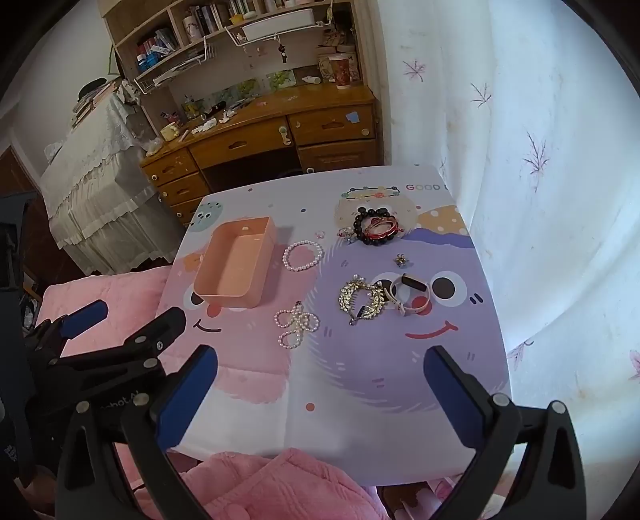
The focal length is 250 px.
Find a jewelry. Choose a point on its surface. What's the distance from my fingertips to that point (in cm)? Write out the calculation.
Where the fingertips would meet: pixel (322, 342), depth ~ 12.9 cm
Jewelry: pixel (287, 251), depth ~ 46.4 cm
Ahead = object depth - fingertip depth = 46.4 - 12.9 = 33.5 cm
Right of the fingertips ~ -6.4 cm
Down from the fingertips ~ -8.2 cm
Straight-line distance = sqrt(ahead**2 + right**2 + down**2) = sqrt(33.5**2 + (-6.4)**2 + (-8.2)**2) = 35.1 cm
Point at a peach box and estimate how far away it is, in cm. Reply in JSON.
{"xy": [232, 273], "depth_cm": 46.5}
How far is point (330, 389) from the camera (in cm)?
31.8
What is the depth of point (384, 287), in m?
0.38
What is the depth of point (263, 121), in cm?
82.1
